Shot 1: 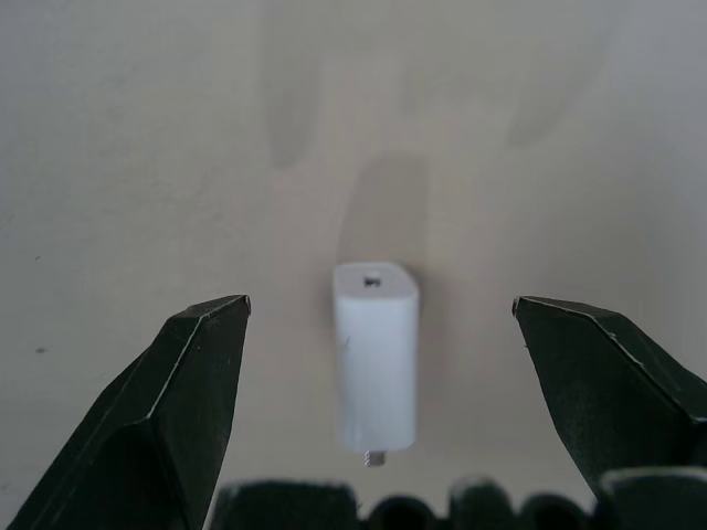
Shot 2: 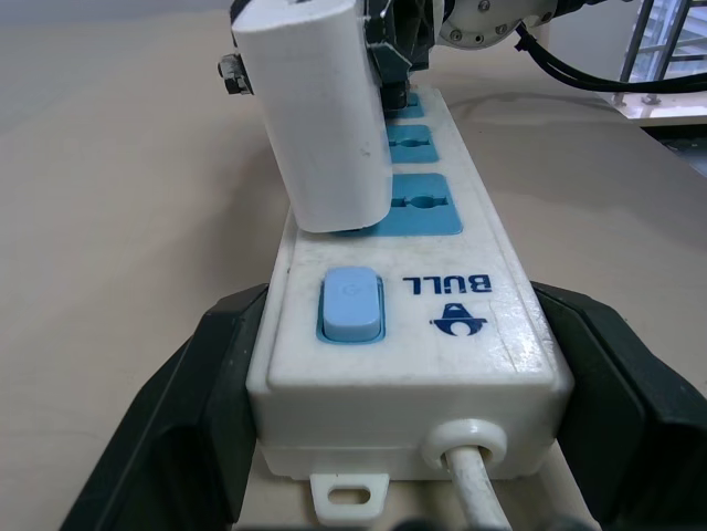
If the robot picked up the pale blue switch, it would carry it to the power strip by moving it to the right in the frame.
